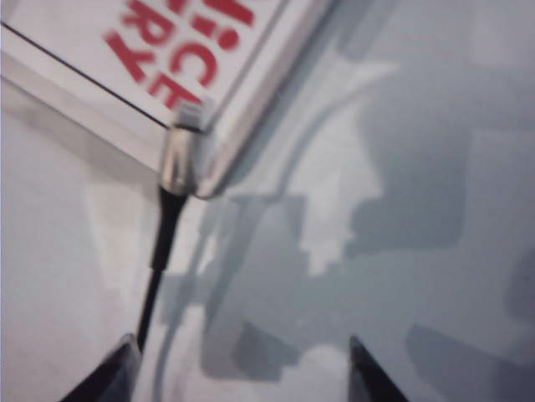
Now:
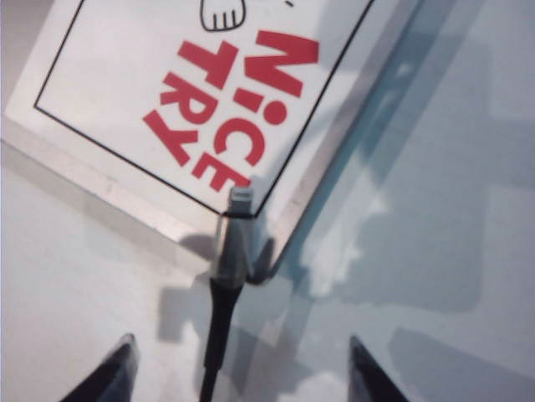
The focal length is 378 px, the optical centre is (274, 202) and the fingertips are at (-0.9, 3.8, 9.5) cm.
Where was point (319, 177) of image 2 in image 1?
[265, 105]
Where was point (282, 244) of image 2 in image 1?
[228, 161]
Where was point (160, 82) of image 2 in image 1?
[121, 4]
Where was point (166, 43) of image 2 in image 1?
out of view
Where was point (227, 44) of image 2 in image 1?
out of view
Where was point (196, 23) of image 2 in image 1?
out of view
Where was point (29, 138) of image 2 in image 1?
out of view
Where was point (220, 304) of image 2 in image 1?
[166, 210]
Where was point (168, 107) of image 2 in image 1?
[128, 28]
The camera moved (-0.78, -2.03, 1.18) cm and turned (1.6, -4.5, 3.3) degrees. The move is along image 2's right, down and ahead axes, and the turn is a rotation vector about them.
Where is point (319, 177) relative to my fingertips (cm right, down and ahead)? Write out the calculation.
Match in image 1: (265, 105)
Lens distortion: small
Without the rotation = (265, 105) rotated by (-1.6, 4.5, -3.3) degrees = (289, 116)
Disparity in y = 116 - 177 = -61 px
Pixels from centre = 116 - 202 = -86 px
Depth = (focal length * move down - pixels from centre * move ahead) / disparity = (378 * (-2.03) - (-86) * 1.18) / (-61) = (-767.34 - (-101.48)) / (-61) = -665.86 / (-61) = 10.9 cm
Right of the camera = (x - centre x) * depth / focal length = (319 - 274) * 10.9 / 378 = 1.3 cm
Down from the camera = (y - centre y) * depth / focal length = (177 - 202) * 10.9 / 378 = -0.7 cm
Offset = (right, down, depth) - fingertips = (1.3, -0.7, 10.9) - (-0.9, 3.8, 9.5) = (2.2, -4.5, 1.4) cm
Between the fingers? no
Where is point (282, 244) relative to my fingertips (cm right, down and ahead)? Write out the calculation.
Match in image 1: (228, 161)
Lens distortion: small
Without the rotation = (228, 161) rotated by (-1.6, 4.5, -3.3) degrees = (256, 174)
Disparity in y = 174 - 244 = -70 px
Pixels from centre = 174 - 202 = -28 px
Depth = (focal length * move down - pixels from centre * move ahead) / disparity = (378 * (-2.03) - (-28) * 1.18) / (-70) = (-767.34 - (-33.04)) / (-70) = -734.3 / (-70) = 10.5 cm
Right of the camera = (x - centre x) * depth / focal length = (282 - 274) * 10.5 / 378 = 0.2 cm
Down from the camera = (y - centre y) * depth / focal length = (244 - 202) * 10.5 / 378 = 1.2 cm
Offset = (right, down, depth) - fingertips = (0.2, 1.2, 10.5) - (-0.9, 3.8, 9.5) = (1.1, -2.6, 1.0) cm
Between the fingers? no
